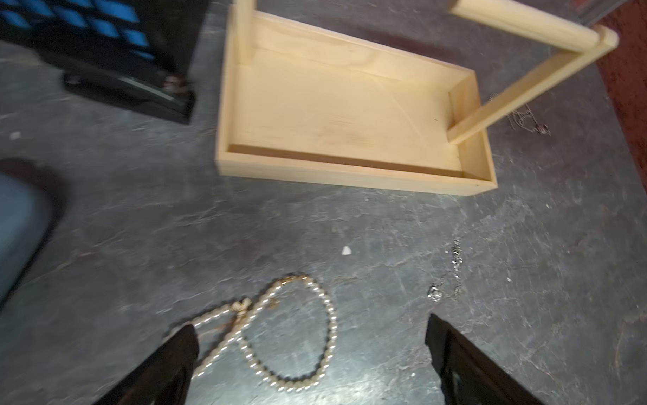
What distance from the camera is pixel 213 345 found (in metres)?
0.189

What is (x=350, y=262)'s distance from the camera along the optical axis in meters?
0.243

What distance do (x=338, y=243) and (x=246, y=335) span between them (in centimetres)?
11.3

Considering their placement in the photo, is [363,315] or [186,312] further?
[363,315]

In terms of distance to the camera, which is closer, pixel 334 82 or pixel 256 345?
pixel 256 345

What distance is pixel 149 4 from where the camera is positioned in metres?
0.149

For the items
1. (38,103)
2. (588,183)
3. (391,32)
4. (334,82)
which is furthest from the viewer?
(588,183)

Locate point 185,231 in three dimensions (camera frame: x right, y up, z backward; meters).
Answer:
(-0.120, -0.023, -0.200)

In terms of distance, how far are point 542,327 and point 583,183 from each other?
249 millimetres

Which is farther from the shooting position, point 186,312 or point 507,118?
point 507,118

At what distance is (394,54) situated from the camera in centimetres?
27.8

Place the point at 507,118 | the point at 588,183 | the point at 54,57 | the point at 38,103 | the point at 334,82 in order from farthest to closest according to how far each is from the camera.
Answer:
the point at 588,183 → the point at 507,118 → the point at 334,82 → the point at 38,103 → the point at 54,57

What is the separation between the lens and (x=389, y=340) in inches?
9.34

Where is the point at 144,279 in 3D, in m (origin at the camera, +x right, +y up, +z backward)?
(-0.142, -0.058, -0.184)

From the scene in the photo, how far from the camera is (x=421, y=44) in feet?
1.153

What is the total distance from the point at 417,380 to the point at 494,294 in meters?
0.138

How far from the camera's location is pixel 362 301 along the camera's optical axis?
237 mm

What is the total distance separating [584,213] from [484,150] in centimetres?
24.2

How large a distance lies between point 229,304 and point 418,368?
194 millimetres

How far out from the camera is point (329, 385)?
0.211 m

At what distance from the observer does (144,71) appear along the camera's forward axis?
0.588 feet

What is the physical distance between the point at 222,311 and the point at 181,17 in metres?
0.231

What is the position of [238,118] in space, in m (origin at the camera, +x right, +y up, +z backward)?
(-0.086, 0.079, -0.234)
